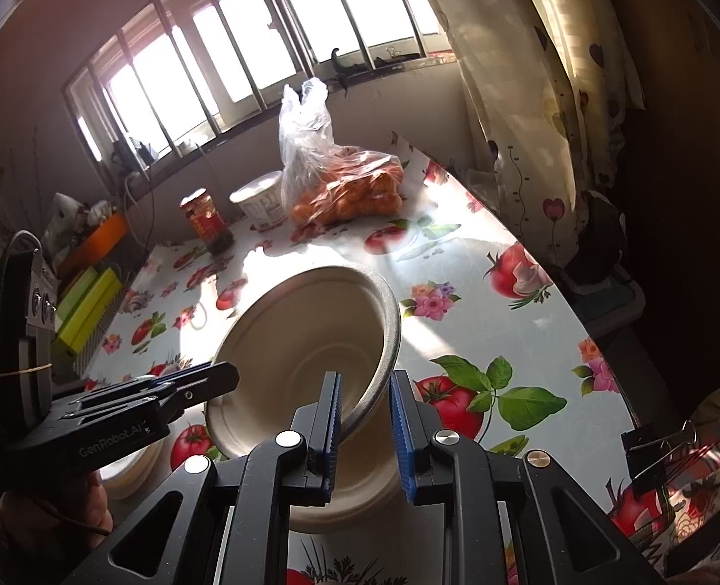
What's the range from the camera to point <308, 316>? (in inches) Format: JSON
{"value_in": 7.9}
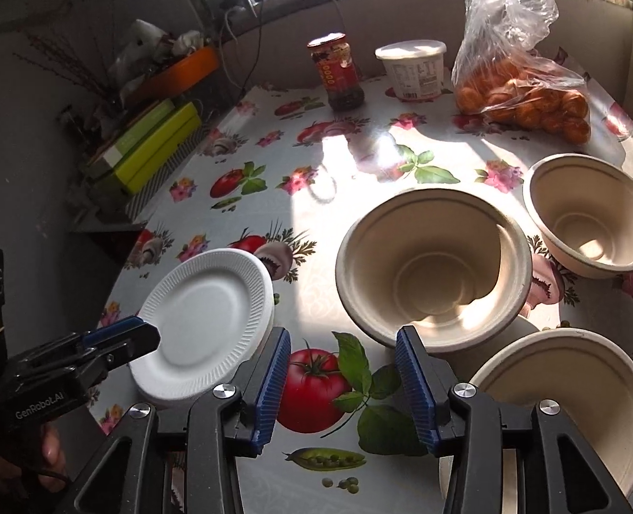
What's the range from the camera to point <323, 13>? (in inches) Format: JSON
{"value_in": 19.9}
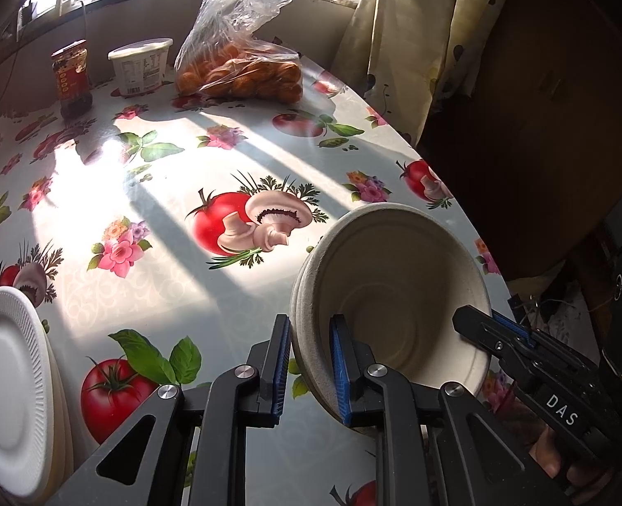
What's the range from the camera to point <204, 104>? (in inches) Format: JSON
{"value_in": 11.8}
